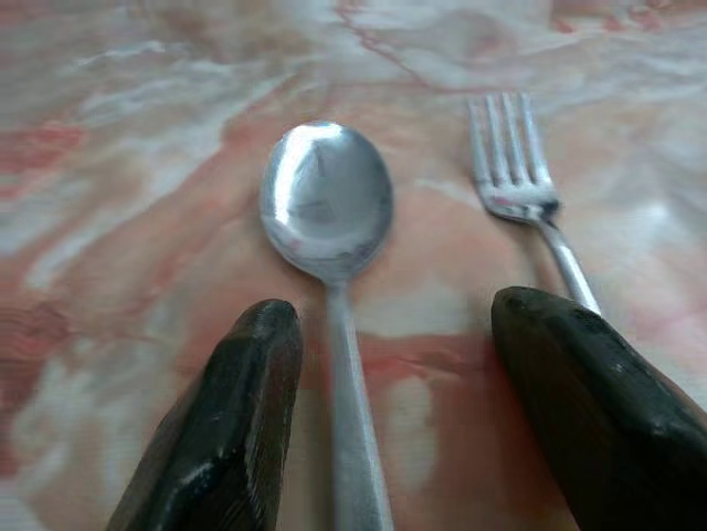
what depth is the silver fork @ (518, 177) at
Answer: About 14.6 centimeters from the camera.
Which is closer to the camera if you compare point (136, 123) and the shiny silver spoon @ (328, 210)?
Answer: The shiny silver spoon @ (328, 210), by the look of it.
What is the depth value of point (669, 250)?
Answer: Roughly 12.2 centimeters from the viewpoint.
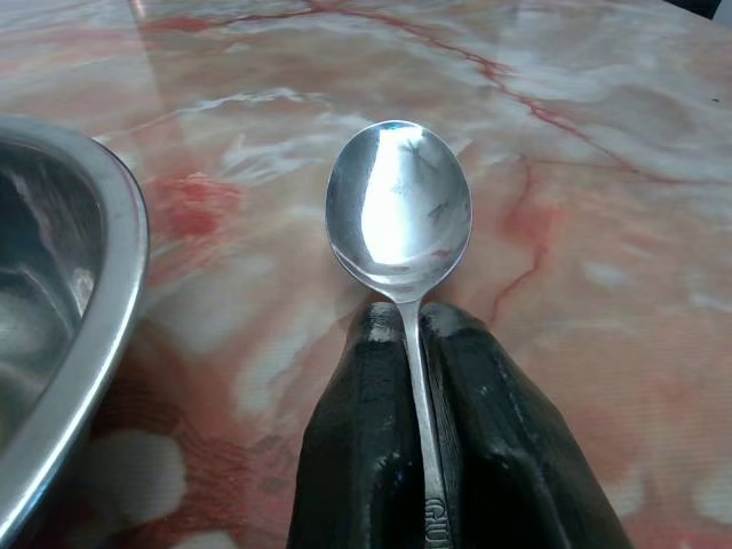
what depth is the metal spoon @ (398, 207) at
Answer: About 12.9 centimeters from the camera.
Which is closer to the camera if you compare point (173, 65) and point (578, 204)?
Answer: Point (578, 204), by the look of it.
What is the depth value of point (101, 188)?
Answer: Roughly 9.6 centimeters from the viewpoint.
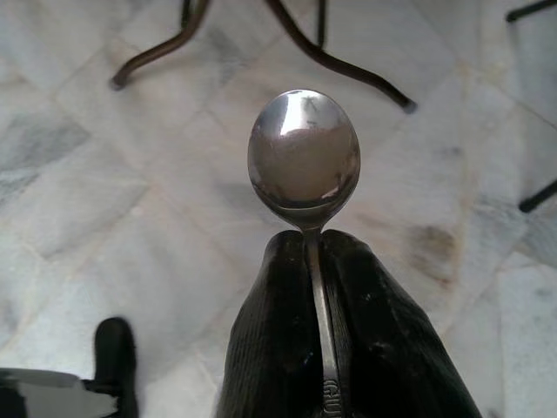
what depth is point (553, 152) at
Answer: About 74.5 centimeters from the camera.
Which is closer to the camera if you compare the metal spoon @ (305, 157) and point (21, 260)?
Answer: The metal spoon @ (305, 157), by the look of it.
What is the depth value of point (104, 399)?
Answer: Roughly 53.7 centimeters from the viewpoint.
